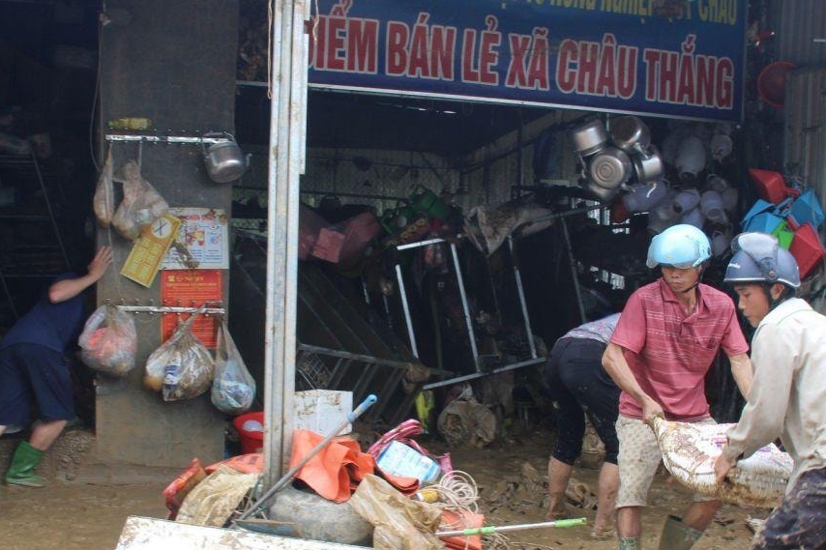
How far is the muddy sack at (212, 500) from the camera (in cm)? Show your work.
Opposite edges: (175, 520), (259, 474)
Real size ≈ 45.9 cm
Size in the image = √((259 − 175)² + (520 − 474)²) = 96 px
Focal length ≈ 1120 px
Depth = focal length × real size / size in the image = 1120 × 45.9 / 96 = 535.5 cm
